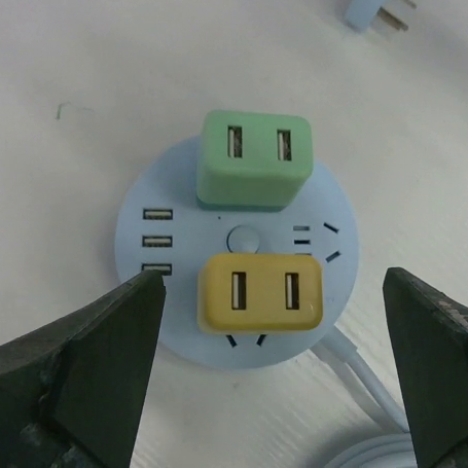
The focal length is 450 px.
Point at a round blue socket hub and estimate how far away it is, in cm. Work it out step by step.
Pixel: (310, 228)
Edges: (115, 233), (353, 283)
Size in the image = sqrt((353 - 115)^2 + (283 - 233)^2) = 243 px
Physical size: about 10.5 cm
Distance from the camera = focal length * physical size / size in the image = 450 * 10.5 / 243 = 19.4 cm
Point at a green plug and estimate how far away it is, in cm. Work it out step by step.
Pixel: (255, 162)
Edges: (199, 158), (313, 166)
Size in the image = sqrt((313 - 199)^2 + (166 - 158)^2) = 114 px
Physical size: about 4.1 cm
Distance from the camera = focal length * physical size / size in the image = 450 * 4.1 / 114 = 16.2 cm
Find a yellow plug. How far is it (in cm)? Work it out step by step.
Pixel: (258, 288)
Edges: (199, 293), (321, 293)
Size in the image = 321 - 199 = 122 px
Physical size: about 4.1 cm
Distance from the camera = focal length * physical size / size in the image = 450 * 4.1 / 122 = 15.1 cm
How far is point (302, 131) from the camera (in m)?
0.165
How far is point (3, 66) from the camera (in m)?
0.221
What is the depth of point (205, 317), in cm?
14.2
